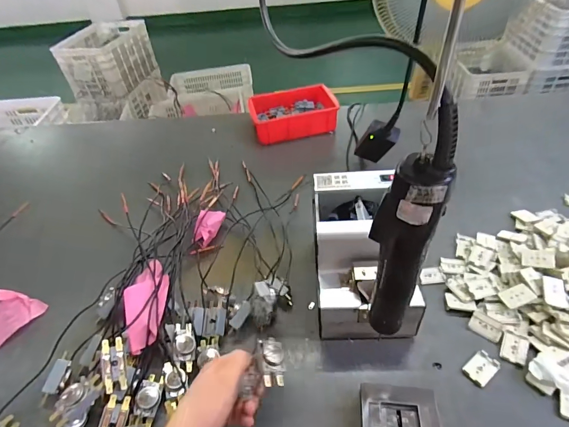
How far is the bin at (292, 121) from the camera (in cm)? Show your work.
Edge pixels: (252, 122), (339, 105)
Actual size ≈ 21.6 cm
Size in the image = sqrt((339 - 252)^2 + (122 - 105)^2) = 89 px
Focal length ≈ 350 px
Depth = focal length * actual size / size in the image = 350 * 21.6 / 89 = 84.9 cm
